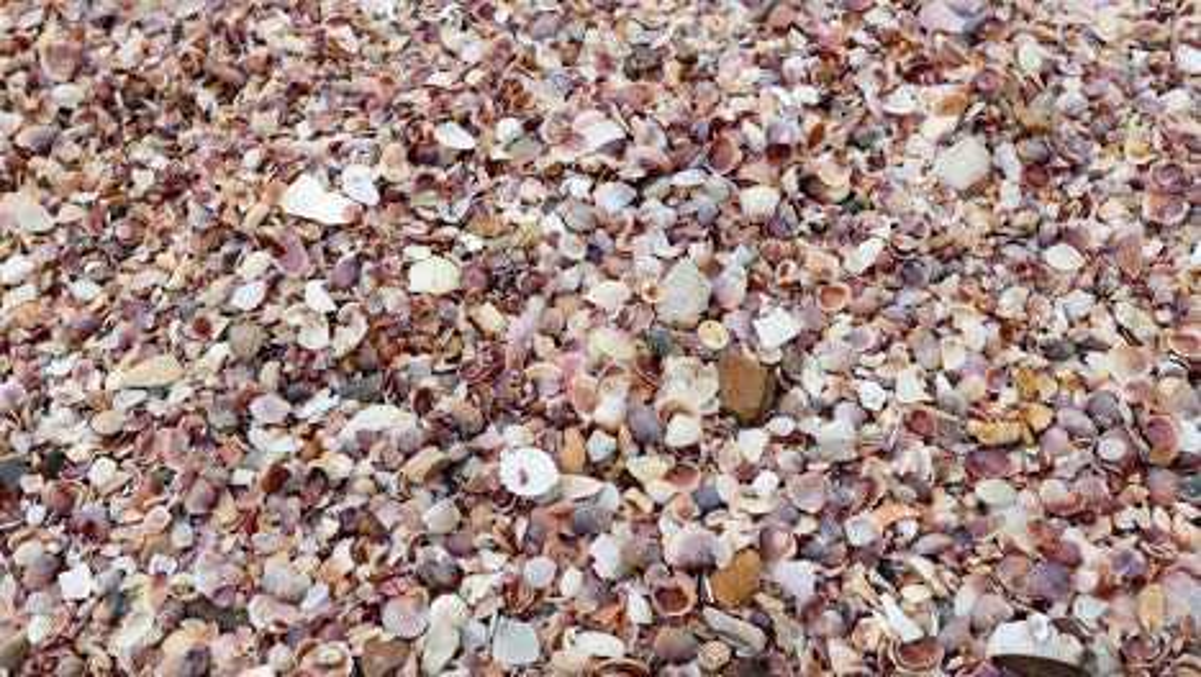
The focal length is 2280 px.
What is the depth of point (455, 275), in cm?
136.2
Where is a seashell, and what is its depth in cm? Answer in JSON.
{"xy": [319, 203], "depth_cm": 140.2}
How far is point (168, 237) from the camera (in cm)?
143.8
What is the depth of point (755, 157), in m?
1.405
